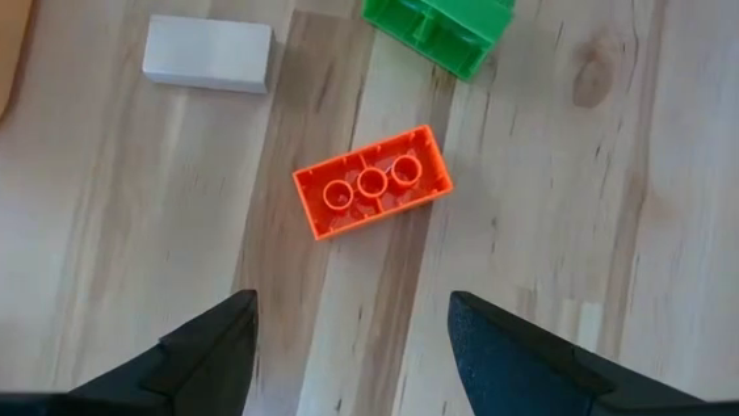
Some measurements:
The approach depth from the fingertips to the red-orange block at pixel (x=387, y=177) is about 9 cm.
The bright green block at pixel (x=452, y=29) sits 15 cm from the gripper's fingertips.
Relative to my fingers, the white block at pixel (x=204, y=53) is on my left.
For alignment with the red-orange block at pixel (x=387, y=177), the direction of travel is right.
Measured along the approach axis, the fingertips are short of the white block at pixel (x=204, y=53) by 12 cm.
